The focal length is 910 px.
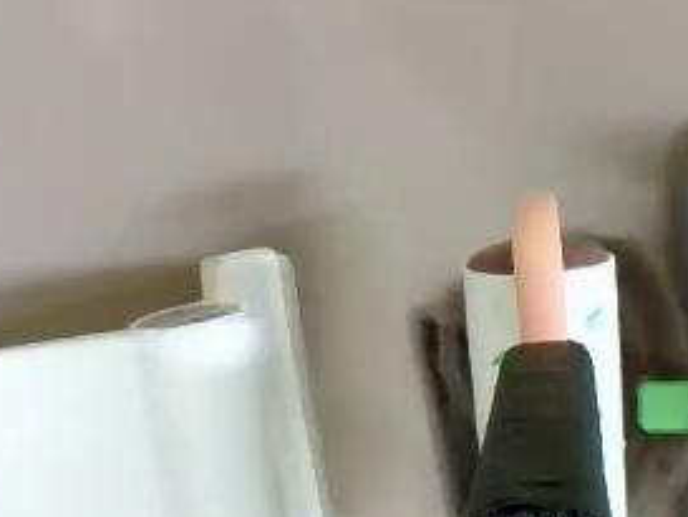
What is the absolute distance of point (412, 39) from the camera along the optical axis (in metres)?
0.356

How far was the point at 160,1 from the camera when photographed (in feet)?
0.915

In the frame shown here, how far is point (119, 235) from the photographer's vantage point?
0.272 metres

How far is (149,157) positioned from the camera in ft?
0.914

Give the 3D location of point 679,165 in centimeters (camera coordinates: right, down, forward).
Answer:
(19.5, -6.0, 51.3)

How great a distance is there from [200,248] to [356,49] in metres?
0.098

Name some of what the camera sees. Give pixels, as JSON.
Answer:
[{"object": "lint roller", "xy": [545, 329]}]

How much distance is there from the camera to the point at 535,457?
12.0 centimetres

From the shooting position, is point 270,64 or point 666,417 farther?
point 666,417

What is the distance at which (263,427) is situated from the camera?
0.636ft

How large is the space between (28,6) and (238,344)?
130mm

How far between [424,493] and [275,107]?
167 millimetres

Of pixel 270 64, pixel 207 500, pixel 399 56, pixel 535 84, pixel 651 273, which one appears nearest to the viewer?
pixel 207 500

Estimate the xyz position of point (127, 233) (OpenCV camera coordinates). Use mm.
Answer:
(-66, -9, 274)

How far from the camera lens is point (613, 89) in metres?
0.457

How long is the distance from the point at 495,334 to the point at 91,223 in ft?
0.402

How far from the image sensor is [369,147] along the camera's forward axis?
34.1cm

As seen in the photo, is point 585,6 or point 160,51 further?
point 585,6
